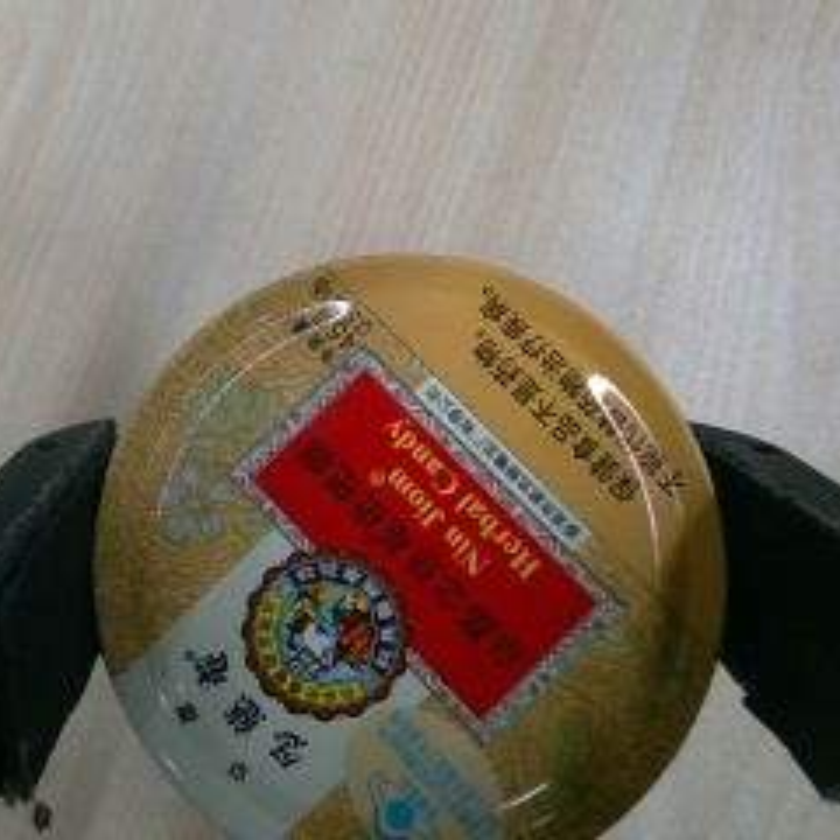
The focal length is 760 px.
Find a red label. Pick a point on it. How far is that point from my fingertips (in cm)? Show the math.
Where the fingertips would meet: at (390, 470), depth ~ 11.4 cm
Red label: at (369, 484), depth ~ 7.9 cm
Forward = object depth - fingertip depth = 7.9 - 11.4 = -3.5 cm
Right of the fingertips ~ -0.5 cm
Down from the fingertips ~ -0.1 cm
Distance = sqrt(forward**2 + right**2 + down**2) = sqrt((-3.5)**2 + (-0.5)**2 + (-0.1)**2) = 3.5 cm
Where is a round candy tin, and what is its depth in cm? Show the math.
Position in the image: (411, 572)
Edges: (99, 546), (719, 546)
Apparent size = 719 - 99 = 620 px
Real size ~ 6.6 cm
Distance = focal length * real size / apparent size = 760 * 6.6 / 620 = 8.1 cm
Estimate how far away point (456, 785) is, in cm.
7.8
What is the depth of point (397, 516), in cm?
7.9
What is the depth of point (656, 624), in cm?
7.8
